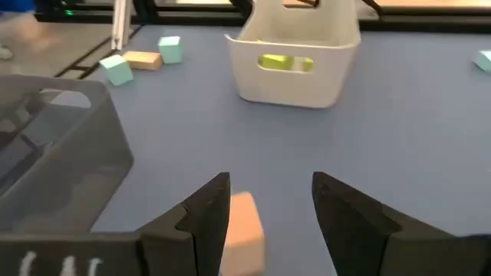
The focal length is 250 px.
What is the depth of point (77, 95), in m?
0.22
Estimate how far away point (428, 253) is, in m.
0.05
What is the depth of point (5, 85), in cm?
22.6
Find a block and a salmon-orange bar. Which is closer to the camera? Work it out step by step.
Block: at (115, 64), depth ≈ 33.7 cm
Salmon-orange bar: at (146, 60), depth ≈ 37.2 cm
Compare the depths: 33.7 < 37.2
Closer: block
